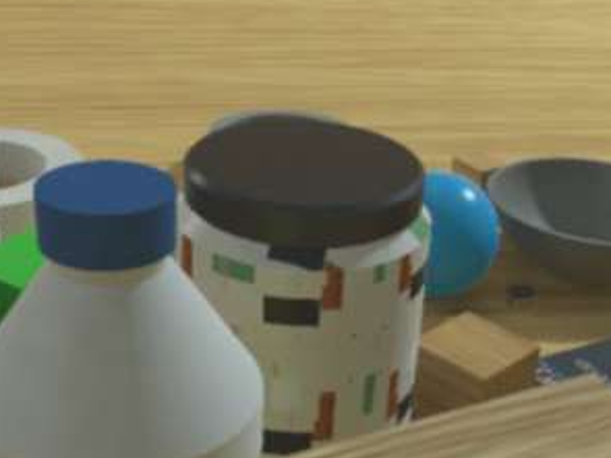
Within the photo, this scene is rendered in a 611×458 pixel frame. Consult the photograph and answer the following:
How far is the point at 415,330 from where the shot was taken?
388 mm

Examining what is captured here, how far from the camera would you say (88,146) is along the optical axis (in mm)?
718

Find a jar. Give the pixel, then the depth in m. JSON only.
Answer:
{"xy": [311, 272], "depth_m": 0.349}

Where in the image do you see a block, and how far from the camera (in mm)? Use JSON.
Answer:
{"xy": [469, 365], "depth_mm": 427}

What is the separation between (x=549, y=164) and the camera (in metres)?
0.636

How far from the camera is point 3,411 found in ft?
0.789

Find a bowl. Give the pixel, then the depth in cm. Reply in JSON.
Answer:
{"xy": [595, 214], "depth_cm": 63.4}

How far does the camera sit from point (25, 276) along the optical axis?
45.8 centimetres

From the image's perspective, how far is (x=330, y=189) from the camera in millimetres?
357
